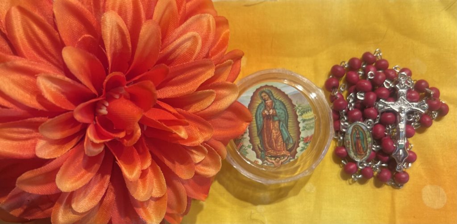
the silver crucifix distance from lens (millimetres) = 218
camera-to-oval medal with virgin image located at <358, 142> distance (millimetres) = 217
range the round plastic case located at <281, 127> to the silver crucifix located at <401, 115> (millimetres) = 58
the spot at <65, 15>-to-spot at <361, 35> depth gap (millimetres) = 81
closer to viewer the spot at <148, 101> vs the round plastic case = spot at <148, 101>
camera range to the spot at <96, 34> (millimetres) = 152
